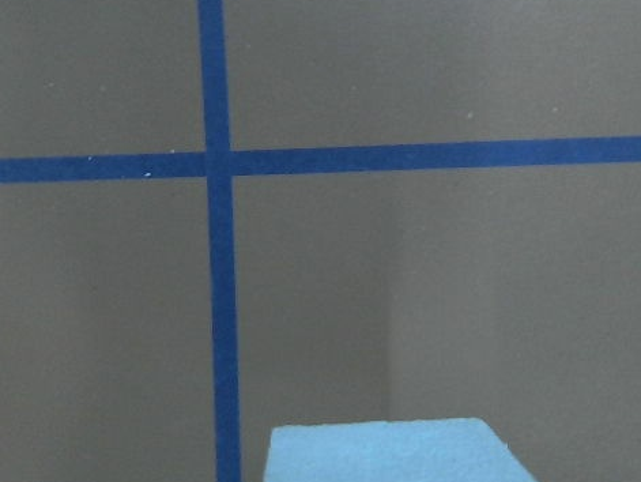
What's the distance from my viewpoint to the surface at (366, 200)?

It's 236 mm away.

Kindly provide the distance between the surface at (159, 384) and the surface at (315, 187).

That's roughly 97 mm.

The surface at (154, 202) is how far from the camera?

242 mm, roughly.

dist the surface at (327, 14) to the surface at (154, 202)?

I'd say 97 mm.

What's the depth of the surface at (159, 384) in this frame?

Estimated at 246 mm.

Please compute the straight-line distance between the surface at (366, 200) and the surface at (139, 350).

About 105 mm, straight-line.

